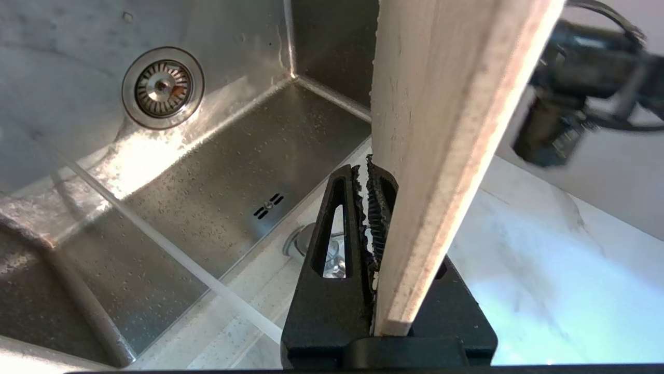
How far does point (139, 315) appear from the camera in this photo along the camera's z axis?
400 millimetres

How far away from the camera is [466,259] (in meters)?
0.561

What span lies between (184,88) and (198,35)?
2.99 inches

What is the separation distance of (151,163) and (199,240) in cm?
14.0

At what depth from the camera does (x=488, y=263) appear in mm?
560

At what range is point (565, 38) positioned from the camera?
29.8cm

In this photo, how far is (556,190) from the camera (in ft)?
2.125

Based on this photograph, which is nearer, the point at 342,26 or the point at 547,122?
the point at 547,122

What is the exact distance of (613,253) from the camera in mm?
556

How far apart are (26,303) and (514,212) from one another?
2.376ft

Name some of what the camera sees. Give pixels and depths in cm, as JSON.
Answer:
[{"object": "sink", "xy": [218, 172], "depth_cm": 51.6}]

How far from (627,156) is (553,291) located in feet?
0.805

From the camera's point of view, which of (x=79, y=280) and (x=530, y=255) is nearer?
(x=79, y=280)

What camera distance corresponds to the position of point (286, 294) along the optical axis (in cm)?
49.4

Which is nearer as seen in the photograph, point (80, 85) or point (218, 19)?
point (80, 85)

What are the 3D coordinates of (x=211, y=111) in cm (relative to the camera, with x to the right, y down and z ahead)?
(-19.0, -12.2, 53.4)

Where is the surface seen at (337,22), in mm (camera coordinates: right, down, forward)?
(11, -254, 510)

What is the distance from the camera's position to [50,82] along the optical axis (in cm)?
35.3
